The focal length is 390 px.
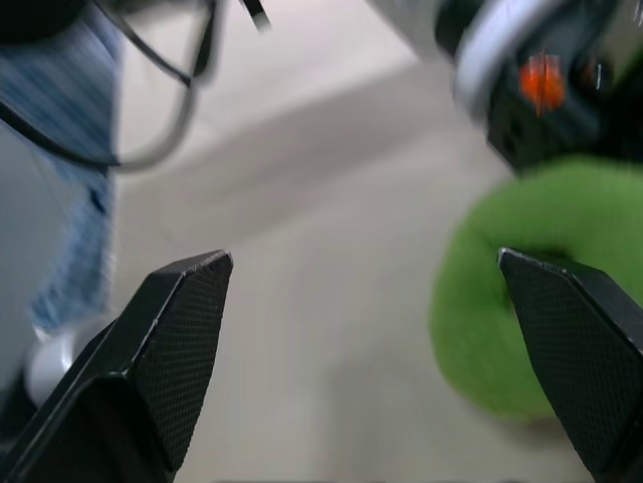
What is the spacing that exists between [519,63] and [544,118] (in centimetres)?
1.7

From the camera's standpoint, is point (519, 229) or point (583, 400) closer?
point (583, 400)

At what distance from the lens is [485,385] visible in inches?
4.06

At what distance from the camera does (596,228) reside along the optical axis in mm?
95

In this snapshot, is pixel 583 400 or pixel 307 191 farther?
pixel 307 191

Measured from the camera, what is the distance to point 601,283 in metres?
0.071

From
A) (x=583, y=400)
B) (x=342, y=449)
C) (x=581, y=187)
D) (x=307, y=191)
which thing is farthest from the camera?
(x=307, y=191)

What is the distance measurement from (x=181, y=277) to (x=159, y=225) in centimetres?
14.7

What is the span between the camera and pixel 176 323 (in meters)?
0.068

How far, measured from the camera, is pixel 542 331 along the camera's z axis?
82 millimetres

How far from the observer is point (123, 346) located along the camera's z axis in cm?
6.0

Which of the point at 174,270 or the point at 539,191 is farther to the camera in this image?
the point at 539,191

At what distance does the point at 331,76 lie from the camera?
0.788 ft

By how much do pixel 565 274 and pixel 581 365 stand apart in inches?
0.67

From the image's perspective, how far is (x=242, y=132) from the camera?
232 millimetres

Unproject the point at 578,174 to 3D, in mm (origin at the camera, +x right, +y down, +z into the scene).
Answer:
(65, -16, 99)

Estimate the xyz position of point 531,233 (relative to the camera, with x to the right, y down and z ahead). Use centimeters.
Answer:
(5.5, -0.1, 10.4)

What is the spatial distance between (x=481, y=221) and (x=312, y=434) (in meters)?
0.085

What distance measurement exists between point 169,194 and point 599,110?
0.650ft

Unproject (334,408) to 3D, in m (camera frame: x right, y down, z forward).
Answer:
(0.003, 0.056, 0.129)

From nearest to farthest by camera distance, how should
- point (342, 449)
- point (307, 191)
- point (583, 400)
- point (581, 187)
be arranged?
point (583, 400)
point (581, 187)
point (342, 449)
point (307, 191)

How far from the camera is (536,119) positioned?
108 millimetres
